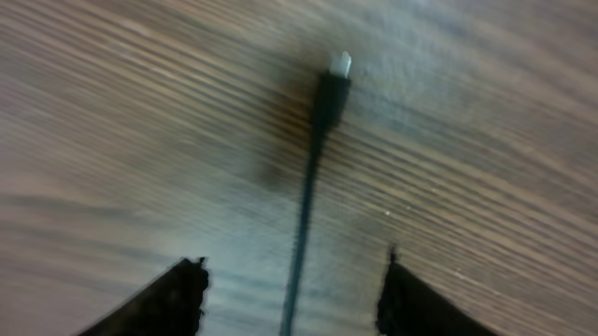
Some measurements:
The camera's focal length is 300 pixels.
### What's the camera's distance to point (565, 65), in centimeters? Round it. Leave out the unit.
11

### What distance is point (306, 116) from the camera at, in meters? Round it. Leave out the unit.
0.13

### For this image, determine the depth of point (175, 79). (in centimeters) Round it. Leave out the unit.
13

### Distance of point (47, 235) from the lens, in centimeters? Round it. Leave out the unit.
15

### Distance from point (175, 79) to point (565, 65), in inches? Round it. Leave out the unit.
6

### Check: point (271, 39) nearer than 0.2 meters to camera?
yes

